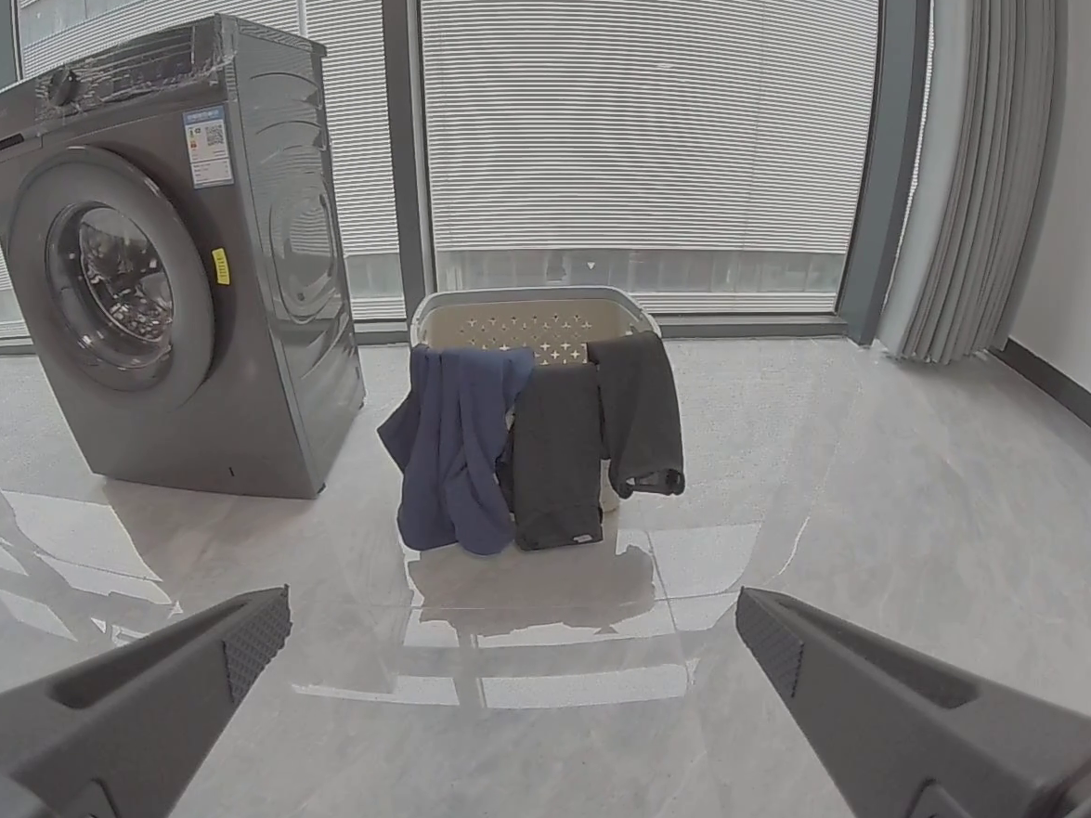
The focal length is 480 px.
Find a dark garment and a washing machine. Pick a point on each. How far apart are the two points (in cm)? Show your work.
Dark garment: pixel (447, 434), depth ≈ 68.1 cm
Washing machine: pixel (162, 171), depth ≈ 58.8 cm
Gap in the image plane ≈ 56.0 cm
Depth gap = 68.1 - 58.8 = 9.3 cm
Distance = √(gap in the image plane² + depth gap²) = √(56.0² + 9.3²) = 56.8 cm
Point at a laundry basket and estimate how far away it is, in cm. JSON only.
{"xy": [545, 319], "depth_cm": 91.2}
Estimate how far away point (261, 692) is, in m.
0.536
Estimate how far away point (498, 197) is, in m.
1.382
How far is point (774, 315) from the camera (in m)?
1.534
